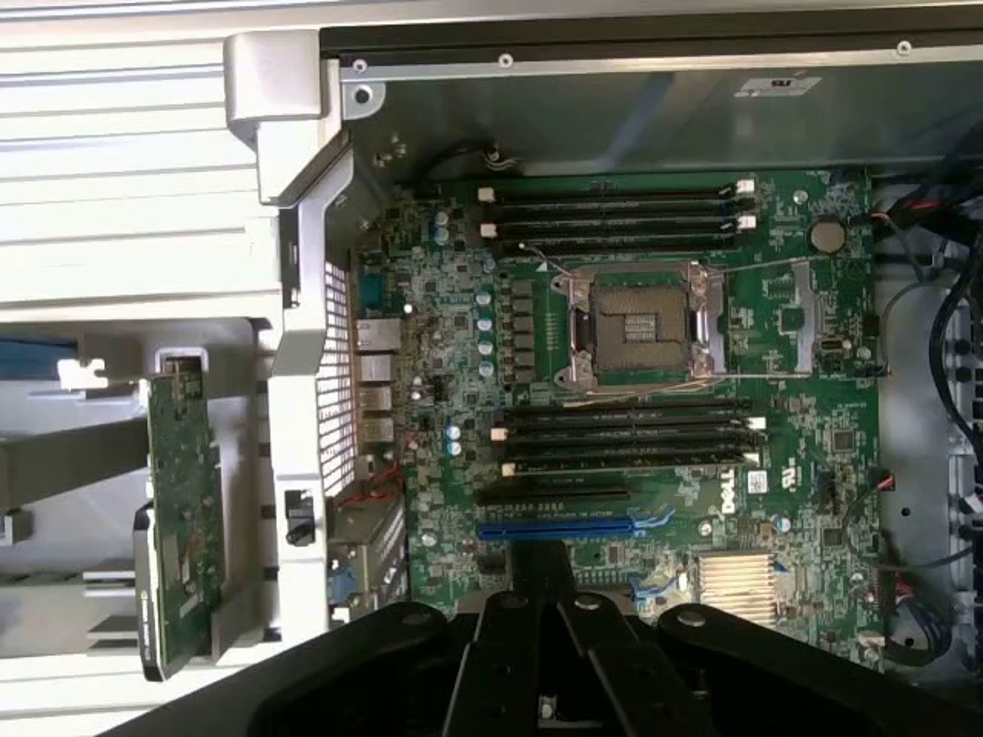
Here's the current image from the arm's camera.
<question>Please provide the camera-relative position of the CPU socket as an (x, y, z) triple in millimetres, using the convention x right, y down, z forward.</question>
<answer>(87, -33, 354)</answer>
